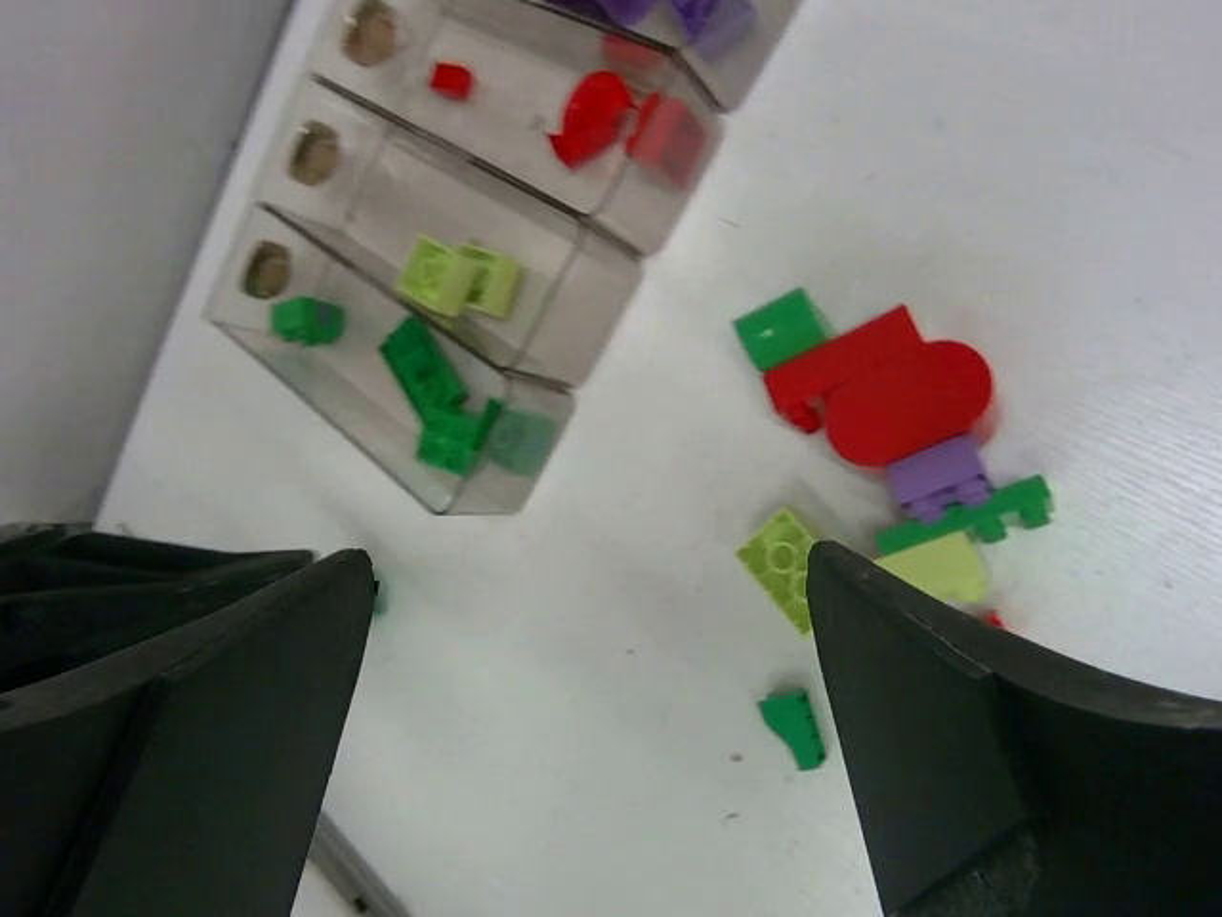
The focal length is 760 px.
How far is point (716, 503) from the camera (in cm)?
35.9
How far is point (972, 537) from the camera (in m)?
0.28
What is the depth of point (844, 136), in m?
0.34
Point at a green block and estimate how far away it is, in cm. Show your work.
Pixel: (1024, 501)
Opposite edges: (880, 554), (1050, 497)
Apparent span = sqrt((1050 - 880)^2 + (554 - 497)^2) = 179 px
Actual span: about 6.2 cm
Depth = focal length * actual span / apparent span = 760 * 6.2 / 179 = 26.3 cm
